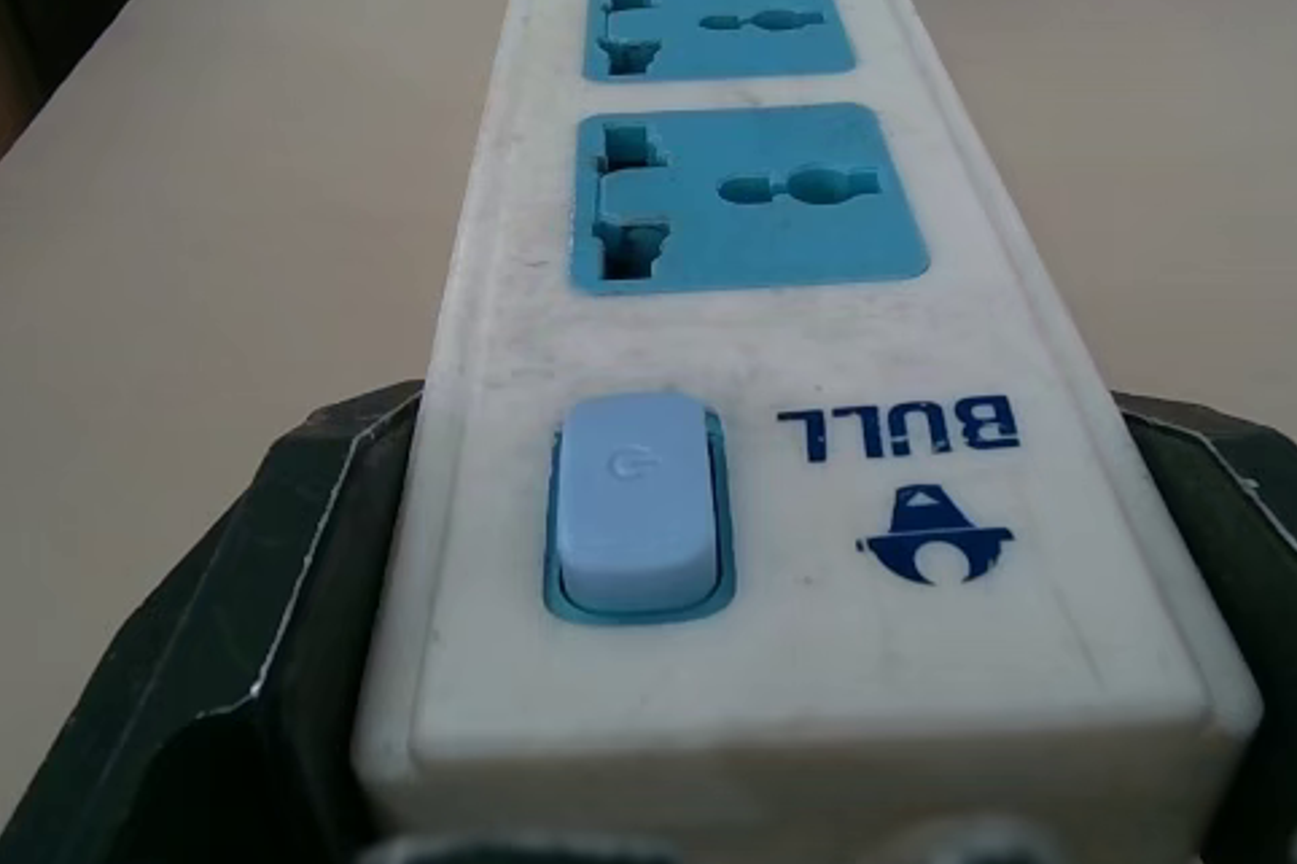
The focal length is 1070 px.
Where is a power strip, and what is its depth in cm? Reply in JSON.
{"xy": [795, 571], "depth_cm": 7.2}
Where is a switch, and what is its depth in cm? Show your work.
Location: (633, 534)
Opposite edges: (558, 503), (714, 503)
Size in pixels = 714 - 558 = 156 px
True size ≈ 1.0 cm
Distance from the camera = focal length × true size / size in pixels = 1070 × 1.0 / 156 = 6.9 cm
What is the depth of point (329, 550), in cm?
6.8
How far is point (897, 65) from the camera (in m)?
0.131
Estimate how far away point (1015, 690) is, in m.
0.064
